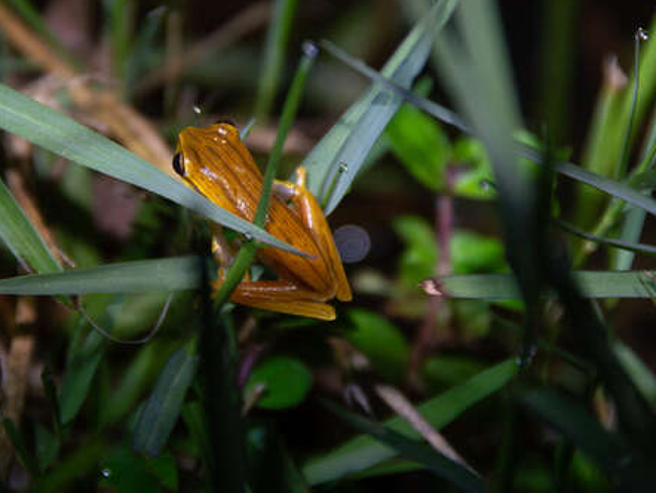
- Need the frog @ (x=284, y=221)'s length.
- 3.0 centimeters
